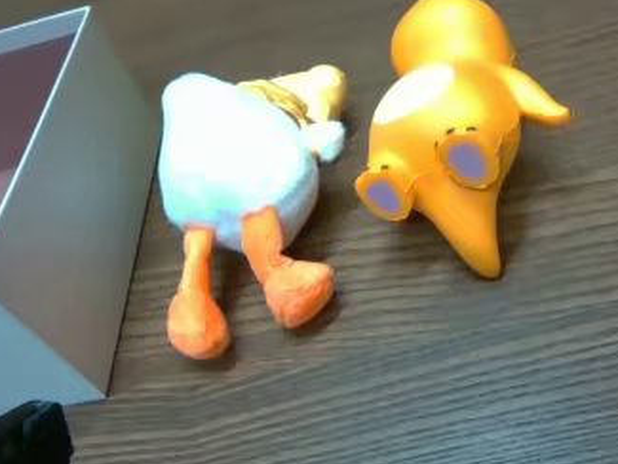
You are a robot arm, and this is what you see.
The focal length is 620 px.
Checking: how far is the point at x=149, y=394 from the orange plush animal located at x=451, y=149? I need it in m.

Around 0.167 m

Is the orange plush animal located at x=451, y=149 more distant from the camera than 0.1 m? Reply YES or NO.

YES

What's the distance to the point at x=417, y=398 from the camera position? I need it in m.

Around 0.238 m

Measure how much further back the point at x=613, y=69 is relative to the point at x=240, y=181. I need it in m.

Around 0.063 m

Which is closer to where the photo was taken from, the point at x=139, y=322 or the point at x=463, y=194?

The point at x=463, y=194

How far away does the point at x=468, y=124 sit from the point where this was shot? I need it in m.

Around 0.230 m

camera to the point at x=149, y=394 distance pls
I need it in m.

Around 0.277 m

